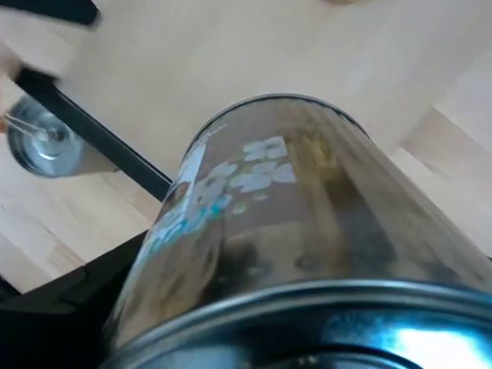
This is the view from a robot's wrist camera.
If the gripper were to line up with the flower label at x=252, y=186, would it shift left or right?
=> left
